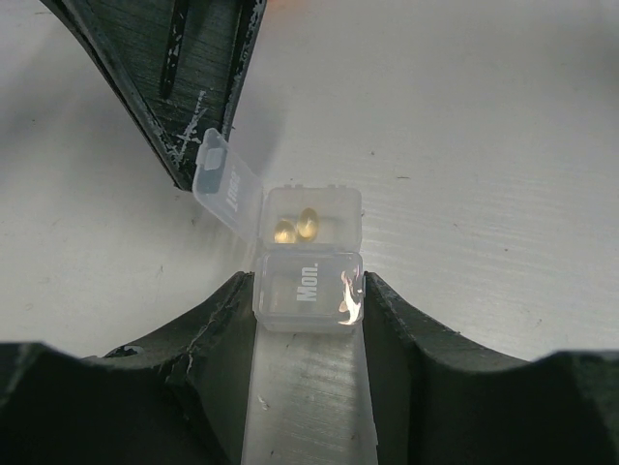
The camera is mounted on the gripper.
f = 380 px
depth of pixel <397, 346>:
9 centimeters
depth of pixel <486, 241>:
17 centimeters
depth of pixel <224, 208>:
14 centimeters
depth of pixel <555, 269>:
16 centimeters
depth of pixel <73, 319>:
16 centimeters
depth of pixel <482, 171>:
19 centimeters
